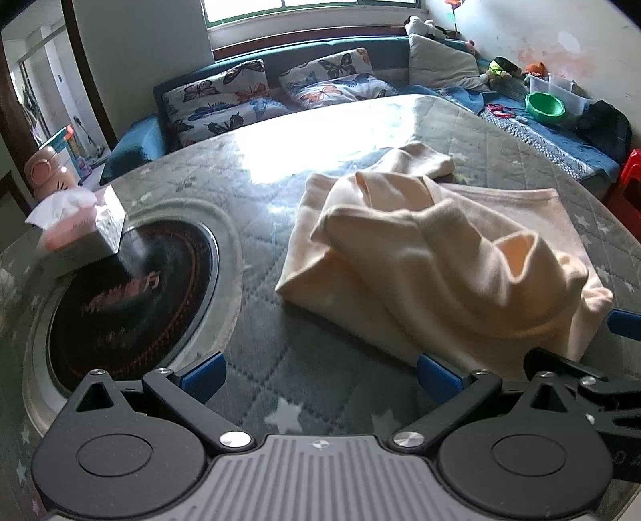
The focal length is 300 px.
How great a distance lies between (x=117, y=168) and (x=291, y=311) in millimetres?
1178

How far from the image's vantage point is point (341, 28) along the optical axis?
1.571 metres

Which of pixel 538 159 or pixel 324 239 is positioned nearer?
pixel 324 239

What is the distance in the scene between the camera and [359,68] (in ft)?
4.842

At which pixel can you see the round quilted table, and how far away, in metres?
[281,349], 0.196 metres

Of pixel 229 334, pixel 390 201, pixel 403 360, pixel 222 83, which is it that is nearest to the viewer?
pixel 403 360

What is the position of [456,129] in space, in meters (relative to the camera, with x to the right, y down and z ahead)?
(0.214, -0.247, 0.397)

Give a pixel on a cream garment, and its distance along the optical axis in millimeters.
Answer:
(441, 257), 170 millimeters

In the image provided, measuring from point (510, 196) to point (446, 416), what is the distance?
0.284 metres

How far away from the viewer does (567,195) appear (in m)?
0.273

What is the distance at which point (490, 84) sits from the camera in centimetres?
147.1

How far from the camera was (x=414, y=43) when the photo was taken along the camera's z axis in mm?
1460

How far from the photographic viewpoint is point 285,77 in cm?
142.8

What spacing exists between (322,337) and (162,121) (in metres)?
1.731

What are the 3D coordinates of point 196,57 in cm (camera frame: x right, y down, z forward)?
(-76.7, -137.2, 129.6)

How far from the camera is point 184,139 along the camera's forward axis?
1280mm

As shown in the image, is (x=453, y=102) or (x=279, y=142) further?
(x=453, y=102)

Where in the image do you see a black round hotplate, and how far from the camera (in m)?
(128, 293), 0.254 m

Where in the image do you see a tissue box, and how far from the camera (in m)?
(80,225), 0.259 m

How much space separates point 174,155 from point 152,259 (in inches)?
11.21

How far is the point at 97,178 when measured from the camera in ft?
7.642
